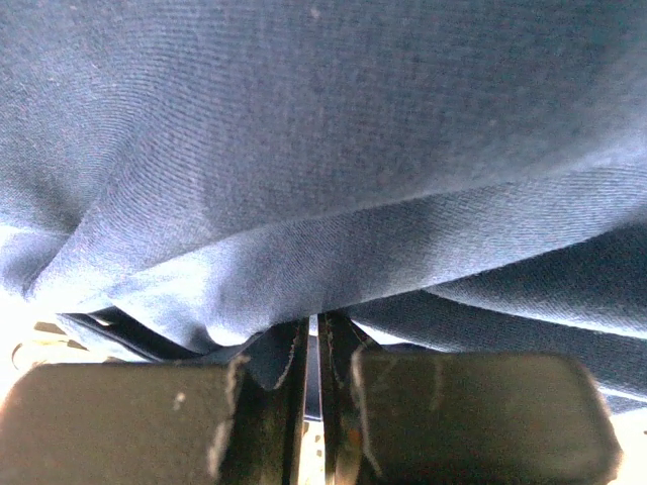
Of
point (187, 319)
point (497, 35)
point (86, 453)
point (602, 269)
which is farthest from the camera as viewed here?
point (187, 319)

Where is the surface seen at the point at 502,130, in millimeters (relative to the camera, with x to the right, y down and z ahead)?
(29, -18, 63)

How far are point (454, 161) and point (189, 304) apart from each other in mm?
111

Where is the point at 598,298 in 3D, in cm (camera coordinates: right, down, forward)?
(6.6, 1.3, 9.4)

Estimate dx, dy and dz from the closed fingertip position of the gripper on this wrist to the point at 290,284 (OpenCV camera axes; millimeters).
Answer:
(-6, -7, -40)

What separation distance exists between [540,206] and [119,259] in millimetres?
104

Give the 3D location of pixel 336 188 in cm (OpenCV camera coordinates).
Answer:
(0.2, -1.0, 7.3)

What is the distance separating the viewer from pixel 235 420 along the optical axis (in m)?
0.04

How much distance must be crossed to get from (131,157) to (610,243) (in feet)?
0.37

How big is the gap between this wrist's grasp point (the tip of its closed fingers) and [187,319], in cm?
5.0

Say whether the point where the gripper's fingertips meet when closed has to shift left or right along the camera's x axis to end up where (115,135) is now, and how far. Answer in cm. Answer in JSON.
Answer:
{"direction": "left", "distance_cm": 4.6}

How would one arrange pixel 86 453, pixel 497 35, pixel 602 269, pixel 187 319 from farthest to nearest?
pixel 187 319, pixel 602 269, pixel 497 35, pixel 86 453

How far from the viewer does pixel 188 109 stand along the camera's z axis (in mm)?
77

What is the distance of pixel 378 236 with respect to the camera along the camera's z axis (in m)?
0.09

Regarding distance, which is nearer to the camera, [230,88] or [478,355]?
[478,355]

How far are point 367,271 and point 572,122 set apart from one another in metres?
0.05

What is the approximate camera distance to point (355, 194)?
74 millimetres

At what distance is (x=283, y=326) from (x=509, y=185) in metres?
0.06

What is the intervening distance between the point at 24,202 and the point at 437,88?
120 mm

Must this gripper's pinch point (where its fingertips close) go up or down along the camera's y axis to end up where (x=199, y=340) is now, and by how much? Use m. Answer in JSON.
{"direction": "down", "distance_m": 0.020}

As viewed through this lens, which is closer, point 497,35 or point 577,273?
point 497,35

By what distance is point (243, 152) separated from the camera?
2.94 inches

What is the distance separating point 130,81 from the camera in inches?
3.29

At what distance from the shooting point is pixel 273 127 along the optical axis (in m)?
0.07

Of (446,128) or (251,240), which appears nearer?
(446,128)

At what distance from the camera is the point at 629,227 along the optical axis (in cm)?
9.0

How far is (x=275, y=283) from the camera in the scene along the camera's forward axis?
0.11 metres
